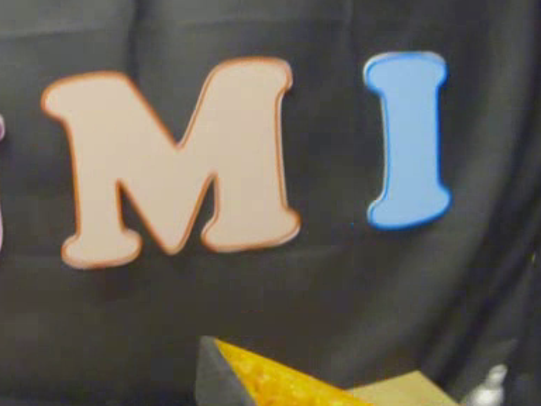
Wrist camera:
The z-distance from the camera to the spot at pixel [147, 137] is 0.629m.
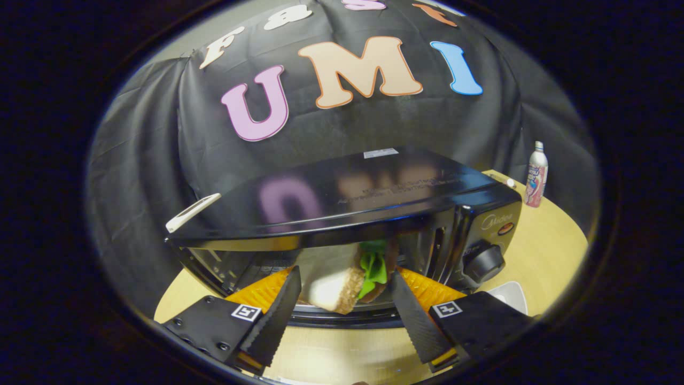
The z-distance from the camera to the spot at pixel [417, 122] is 0.499m.
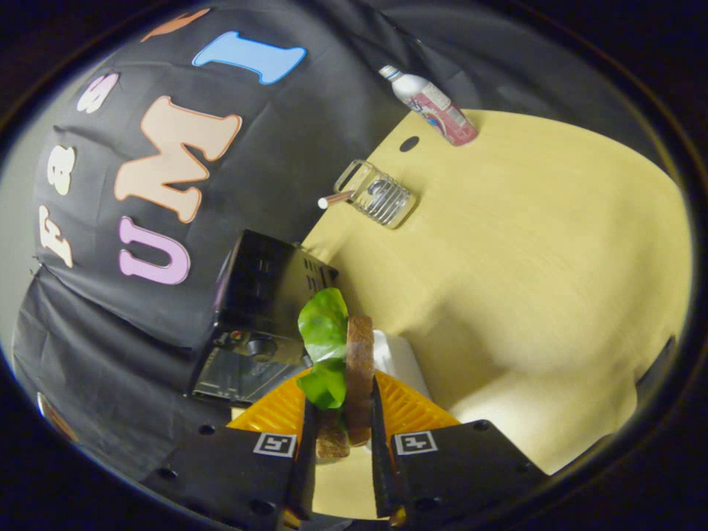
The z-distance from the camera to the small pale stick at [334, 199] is 0.302m.
